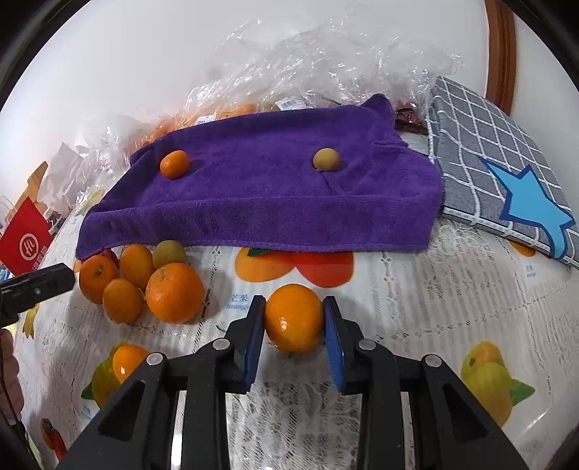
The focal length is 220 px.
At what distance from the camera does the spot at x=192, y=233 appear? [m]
about 0.163 m
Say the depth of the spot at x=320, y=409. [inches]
about 3.6 in
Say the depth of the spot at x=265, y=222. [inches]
about 5.8 in
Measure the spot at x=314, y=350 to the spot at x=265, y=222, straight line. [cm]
about 8.7 cm
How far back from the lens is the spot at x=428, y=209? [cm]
about 12.7 cm
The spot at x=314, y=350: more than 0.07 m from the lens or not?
yes
